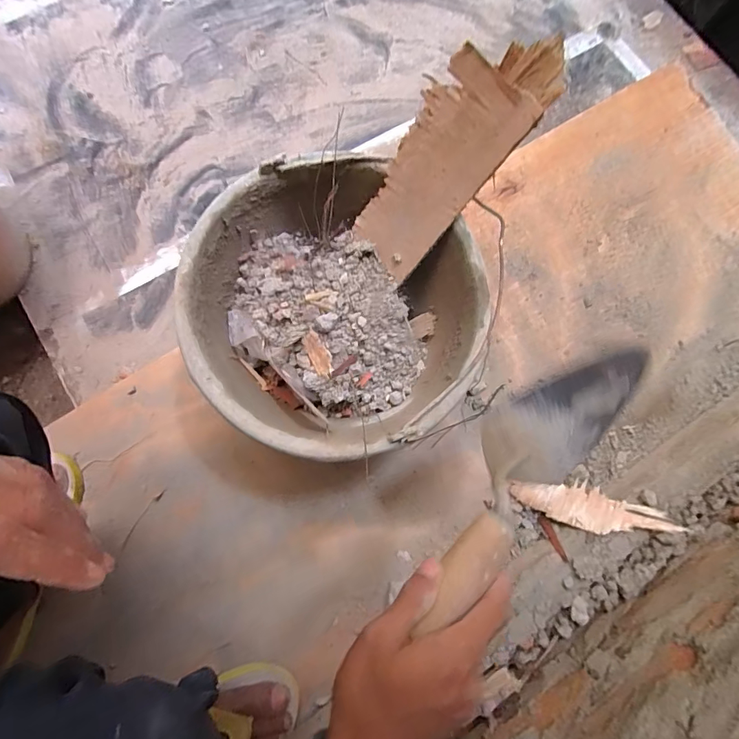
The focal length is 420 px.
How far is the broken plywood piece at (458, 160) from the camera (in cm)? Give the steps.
Opposite edges: (562, 37), (377, 256)
Physical span: about 23.8 cm
Apparent span = sqrt((562 - 377)^2 + (256 - 37)^2) = 287 px
Distance = focal length * physical span / apparent span = 420 * 23.8 / 287 = 34.8 cm
